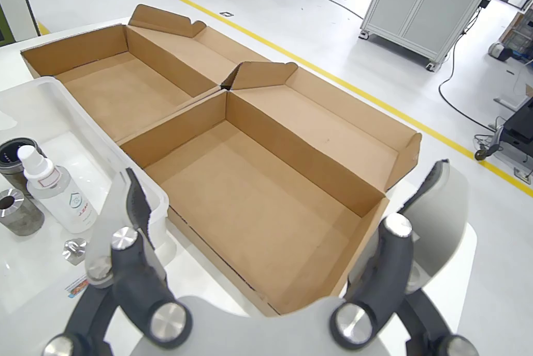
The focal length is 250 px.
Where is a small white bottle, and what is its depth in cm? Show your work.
Location: (54, 192)
Edge pixels: (41, 203), (69, 174)
Size in pixels = sqrt((69 - 41)**2 + (203 - 174)**2) = 40 px
Actual size ~ 4.0 cm
Depth = focal length * actual size / size in pixels = 250 * 4.0 / 40 = 25.0 cm
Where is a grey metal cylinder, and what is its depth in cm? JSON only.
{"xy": [15, 211], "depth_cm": 26.4}
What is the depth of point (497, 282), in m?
0.990
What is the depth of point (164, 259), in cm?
30.7
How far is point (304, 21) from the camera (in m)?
2.671
